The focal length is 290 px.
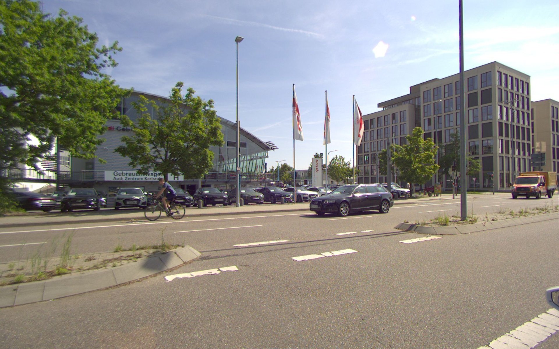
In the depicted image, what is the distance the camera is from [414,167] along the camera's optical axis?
2761cm

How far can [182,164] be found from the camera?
54.3ft

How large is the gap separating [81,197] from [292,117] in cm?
1442

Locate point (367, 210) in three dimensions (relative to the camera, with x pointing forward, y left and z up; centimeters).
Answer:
(1526, -458, -171)

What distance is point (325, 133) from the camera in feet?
77.5

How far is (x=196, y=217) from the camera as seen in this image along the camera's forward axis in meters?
12.7

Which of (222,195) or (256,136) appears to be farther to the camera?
(256,136)

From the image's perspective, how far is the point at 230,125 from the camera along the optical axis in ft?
126

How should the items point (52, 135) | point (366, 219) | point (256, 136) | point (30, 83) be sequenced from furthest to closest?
1. point (256, 136)
2. point (52, 135)
3. point (30, 83)
4. point (366, 219)

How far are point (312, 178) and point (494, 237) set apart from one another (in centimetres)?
2393

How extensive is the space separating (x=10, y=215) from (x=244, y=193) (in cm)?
1299

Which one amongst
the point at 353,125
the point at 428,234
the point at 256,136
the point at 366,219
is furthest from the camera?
the point at 256,136

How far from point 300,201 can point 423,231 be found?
13.0 meters

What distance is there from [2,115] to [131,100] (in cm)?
536

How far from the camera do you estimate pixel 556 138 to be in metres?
78.0

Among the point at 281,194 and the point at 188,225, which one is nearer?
the point at 188,225

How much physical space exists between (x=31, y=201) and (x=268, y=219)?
16657mm

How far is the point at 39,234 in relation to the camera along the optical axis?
832 centimetres

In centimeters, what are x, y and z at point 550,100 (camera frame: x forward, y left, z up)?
(7657, -7171, 1949)

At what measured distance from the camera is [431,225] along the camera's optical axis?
26.2 ft

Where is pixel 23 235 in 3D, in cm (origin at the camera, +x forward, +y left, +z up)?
(798, 718, -158)

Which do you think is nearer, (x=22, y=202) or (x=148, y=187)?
(x=22, y=202)

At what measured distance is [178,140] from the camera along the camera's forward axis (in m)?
15.0
